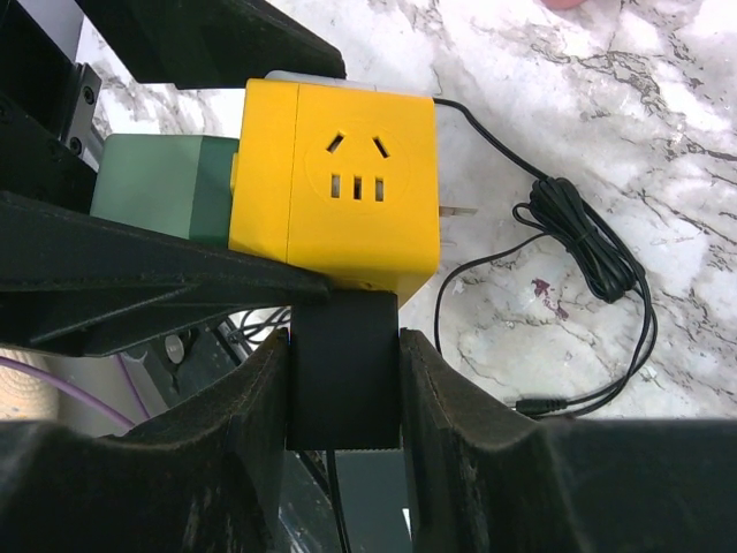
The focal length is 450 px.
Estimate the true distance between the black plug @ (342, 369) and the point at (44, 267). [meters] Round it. About 0.08 m, straight-line.
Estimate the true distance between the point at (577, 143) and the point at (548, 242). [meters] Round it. About 0.05 m, straight-line.
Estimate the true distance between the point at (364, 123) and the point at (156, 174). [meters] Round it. About 0.07 m, straight-line.
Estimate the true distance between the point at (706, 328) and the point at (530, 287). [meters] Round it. About 0.08 m, straight-line.
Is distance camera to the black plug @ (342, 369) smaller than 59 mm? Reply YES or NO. NO
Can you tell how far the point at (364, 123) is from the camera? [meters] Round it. Roughly 0.13 m from the viewpoint.
